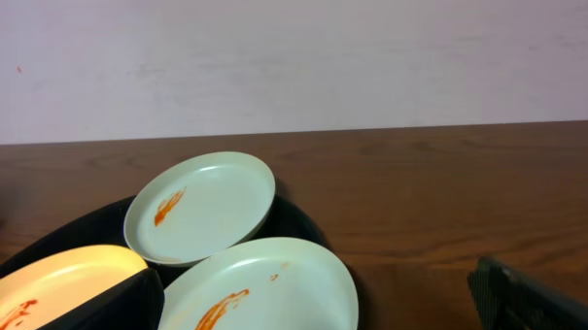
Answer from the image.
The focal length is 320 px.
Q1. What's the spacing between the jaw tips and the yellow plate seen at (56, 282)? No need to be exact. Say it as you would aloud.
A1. three hundred fifty-four millimetres

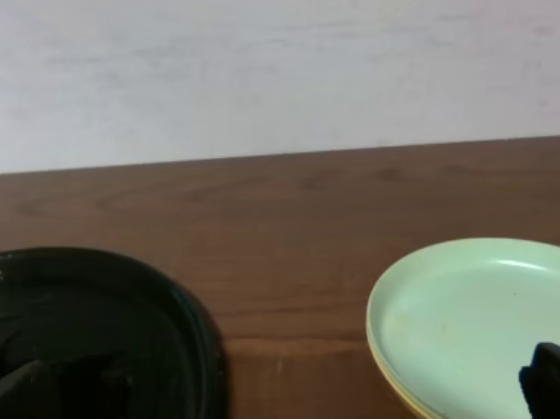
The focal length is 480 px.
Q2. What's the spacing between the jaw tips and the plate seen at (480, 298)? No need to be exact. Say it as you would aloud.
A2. two hundred eighty-two millimetres

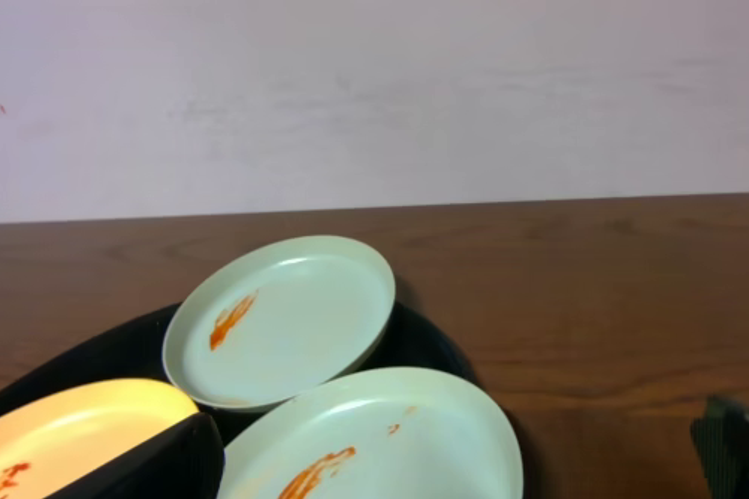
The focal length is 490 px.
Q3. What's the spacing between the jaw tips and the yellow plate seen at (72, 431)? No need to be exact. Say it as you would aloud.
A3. three hundred fifty-one millimetres

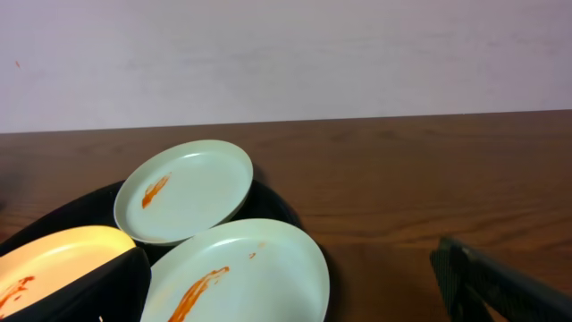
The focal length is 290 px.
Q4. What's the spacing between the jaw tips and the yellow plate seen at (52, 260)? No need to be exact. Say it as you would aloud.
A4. three hundred fifty-four millimetres

